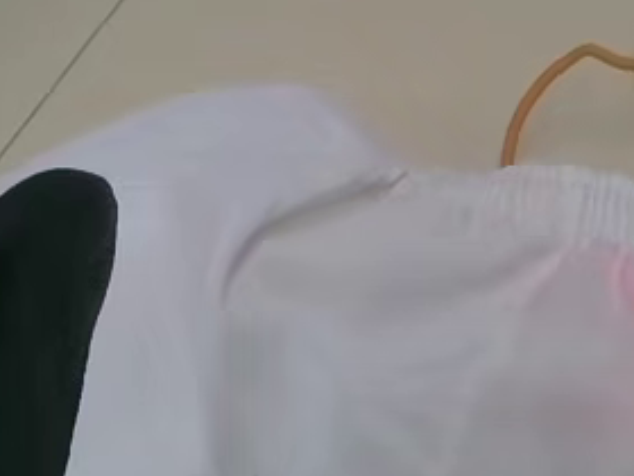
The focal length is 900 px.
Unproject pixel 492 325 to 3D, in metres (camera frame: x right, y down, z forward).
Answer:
(0.047, 0.023, 0.244)

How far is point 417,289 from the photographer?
0.839 feet

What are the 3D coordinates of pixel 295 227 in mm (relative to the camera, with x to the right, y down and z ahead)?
(-6, -3, 274)

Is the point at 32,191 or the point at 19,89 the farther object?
the point at 19,89

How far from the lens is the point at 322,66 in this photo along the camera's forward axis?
0.381m

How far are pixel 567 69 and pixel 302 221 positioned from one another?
14.1 cm

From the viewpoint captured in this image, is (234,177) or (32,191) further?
(234,177)

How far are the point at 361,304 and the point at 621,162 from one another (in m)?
0.118

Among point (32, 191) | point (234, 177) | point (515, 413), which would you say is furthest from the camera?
point (234, 177)

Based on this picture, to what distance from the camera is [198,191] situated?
28.4 cm

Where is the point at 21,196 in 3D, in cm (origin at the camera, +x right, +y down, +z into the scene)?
(-2.9, -0.4, 9.0)

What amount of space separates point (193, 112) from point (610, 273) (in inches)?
5.87

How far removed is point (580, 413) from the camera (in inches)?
8.68

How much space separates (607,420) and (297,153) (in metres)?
0.125

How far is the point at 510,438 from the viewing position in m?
0.220

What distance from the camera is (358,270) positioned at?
262 mm

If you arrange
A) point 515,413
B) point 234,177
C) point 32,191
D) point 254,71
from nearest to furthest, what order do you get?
point 32,191, point 515,413, point 234,177, point 254,71

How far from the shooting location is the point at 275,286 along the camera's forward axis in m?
0.262

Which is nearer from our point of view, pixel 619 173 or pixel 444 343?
pixel 444 343

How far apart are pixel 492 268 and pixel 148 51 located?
0.228 metres

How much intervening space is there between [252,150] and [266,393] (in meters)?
0.086

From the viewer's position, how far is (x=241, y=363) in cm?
24.8

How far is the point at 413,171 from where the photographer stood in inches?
11.12
